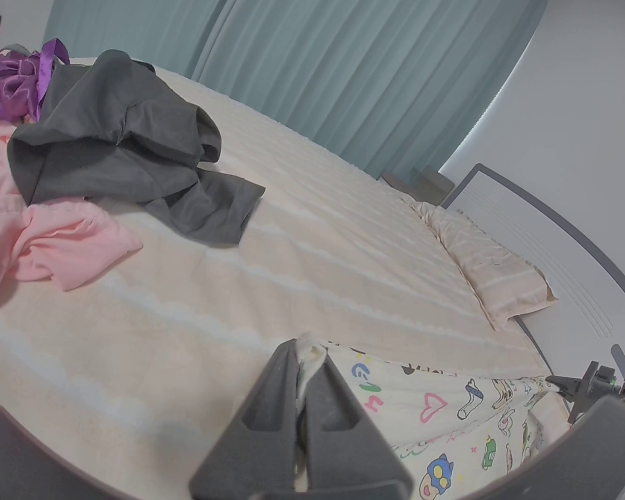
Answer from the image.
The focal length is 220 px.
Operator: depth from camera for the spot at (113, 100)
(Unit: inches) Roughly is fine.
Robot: 6 inches
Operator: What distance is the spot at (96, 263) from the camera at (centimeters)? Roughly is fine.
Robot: 12 centimeters
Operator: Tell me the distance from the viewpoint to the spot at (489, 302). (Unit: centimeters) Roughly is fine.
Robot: 57 centimeters
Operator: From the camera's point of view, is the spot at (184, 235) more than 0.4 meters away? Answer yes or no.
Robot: no
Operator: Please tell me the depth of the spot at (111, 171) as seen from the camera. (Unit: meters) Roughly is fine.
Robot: 0.15 meters
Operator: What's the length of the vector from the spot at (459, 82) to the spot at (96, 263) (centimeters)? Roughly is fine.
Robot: 184 centimeters
